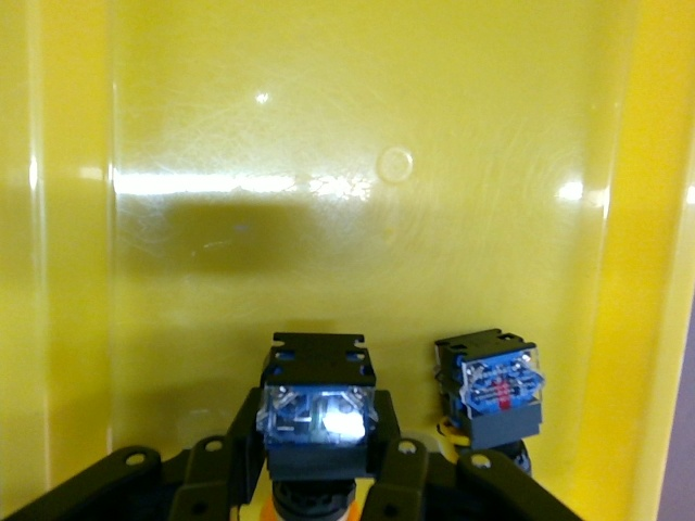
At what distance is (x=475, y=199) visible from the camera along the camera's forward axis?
186mm

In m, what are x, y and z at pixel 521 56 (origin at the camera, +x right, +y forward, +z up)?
(0.075, 0.183, 0.090)

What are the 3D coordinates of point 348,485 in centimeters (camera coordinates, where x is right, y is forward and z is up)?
(-0.1, 13.3, -7.1)

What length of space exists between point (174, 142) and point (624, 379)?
223 millimetres

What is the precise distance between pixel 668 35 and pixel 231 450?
0.783 ft

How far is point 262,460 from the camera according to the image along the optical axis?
0.14 meters

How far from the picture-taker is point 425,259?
185mm

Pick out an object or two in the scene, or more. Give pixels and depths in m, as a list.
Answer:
- glossy yellow tray [358, 183]: 0.173 m
- push-button switch [317, 418]: 0.123 m

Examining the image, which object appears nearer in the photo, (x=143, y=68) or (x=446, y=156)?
(x=143, y=68)

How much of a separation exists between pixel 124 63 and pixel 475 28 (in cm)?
13.9

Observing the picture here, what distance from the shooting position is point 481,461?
107 mm

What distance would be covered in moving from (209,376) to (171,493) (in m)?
0.07

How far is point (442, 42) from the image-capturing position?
174mm

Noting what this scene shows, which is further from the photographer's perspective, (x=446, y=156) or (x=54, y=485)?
(x=446, y=156)

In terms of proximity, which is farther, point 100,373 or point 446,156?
point 446,156

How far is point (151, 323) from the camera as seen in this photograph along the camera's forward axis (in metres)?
0.16

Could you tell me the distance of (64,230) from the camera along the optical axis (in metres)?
0.14

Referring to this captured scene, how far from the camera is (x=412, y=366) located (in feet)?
0.62
